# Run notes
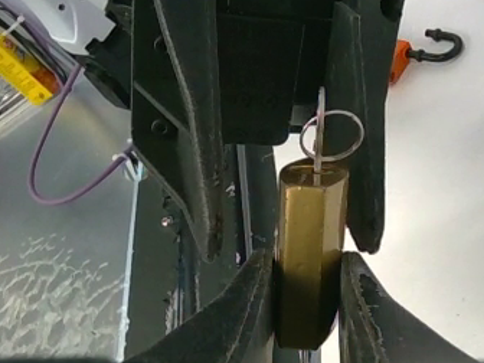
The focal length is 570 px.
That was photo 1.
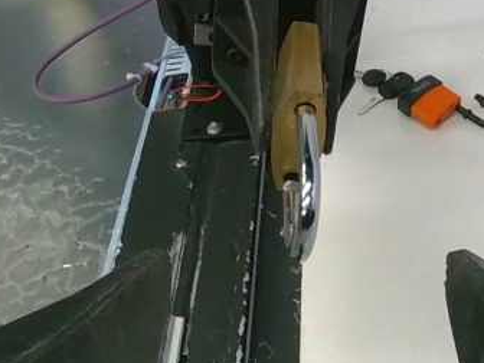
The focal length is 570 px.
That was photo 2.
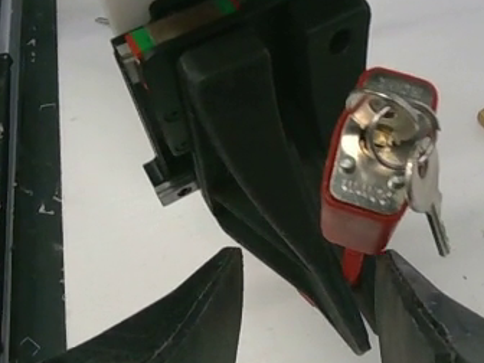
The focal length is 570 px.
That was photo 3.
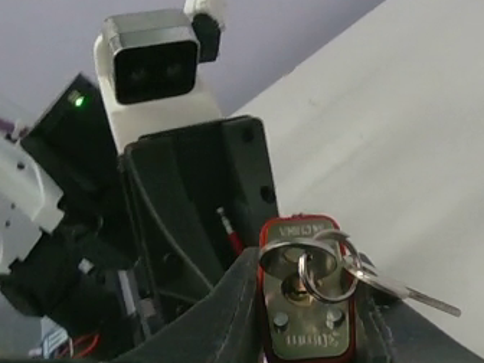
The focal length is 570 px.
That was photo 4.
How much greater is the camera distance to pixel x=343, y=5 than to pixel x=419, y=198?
393 millimetres
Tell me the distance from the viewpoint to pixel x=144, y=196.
273 millimetres
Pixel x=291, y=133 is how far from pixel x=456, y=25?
257 millimetres
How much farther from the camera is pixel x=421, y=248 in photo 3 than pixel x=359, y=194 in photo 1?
176 millimetres
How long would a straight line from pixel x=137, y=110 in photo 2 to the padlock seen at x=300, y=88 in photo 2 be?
466 millimetres
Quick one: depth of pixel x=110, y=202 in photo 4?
401 millimetres
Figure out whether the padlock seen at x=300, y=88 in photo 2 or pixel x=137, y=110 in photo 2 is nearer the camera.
the padlock seen at x=300, y=88 in photo 2
